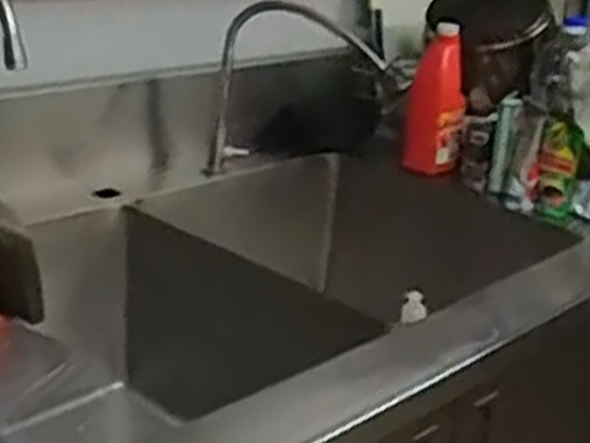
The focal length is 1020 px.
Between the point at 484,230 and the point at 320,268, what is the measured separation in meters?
0.291

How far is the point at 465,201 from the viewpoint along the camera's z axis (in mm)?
1629

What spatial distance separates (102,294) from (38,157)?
0.775 ft

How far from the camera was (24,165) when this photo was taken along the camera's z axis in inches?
58.84

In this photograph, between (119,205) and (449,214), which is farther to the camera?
(449,214)

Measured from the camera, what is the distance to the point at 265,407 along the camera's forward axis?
1096mm

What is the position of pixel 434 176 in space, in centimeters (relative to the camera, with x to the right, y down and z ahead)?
(22.8, -7.4, 166.0)

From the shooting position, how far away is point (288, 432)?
1090 mm

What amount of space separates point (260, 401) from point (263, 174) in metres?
0.640

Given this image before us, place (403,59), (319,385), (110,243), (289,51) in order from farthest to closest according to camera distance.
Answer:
(403,59)
(289,51)
(110,243)
(319,385)

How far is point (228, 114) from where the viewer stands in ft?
5.483

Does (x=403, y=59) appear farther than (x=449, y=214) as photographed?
Yes

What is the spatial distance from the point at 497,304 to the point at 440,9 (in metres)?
0.710

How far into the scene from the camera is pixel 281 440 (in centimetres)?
109.3

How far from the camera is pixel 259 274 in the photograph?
1269mm

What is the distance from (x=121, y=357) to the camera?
57.42 inches

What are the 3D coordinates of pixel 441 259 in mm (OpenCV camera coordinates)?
(245, 63, 1694)

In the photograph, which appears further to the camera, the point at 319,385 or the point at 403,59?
the point at 403,59

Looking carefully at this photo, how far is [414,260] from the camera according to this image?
1.710 metres

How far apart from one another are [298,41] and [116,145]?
14.35 inches

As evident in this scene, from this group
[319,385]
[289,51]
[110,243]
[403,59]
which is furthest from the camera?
[403,59]

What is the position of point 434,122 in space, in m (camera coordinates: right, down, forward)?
(0.228, -0.162, 1.659)

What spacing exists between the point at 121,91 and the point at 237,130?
0.193m
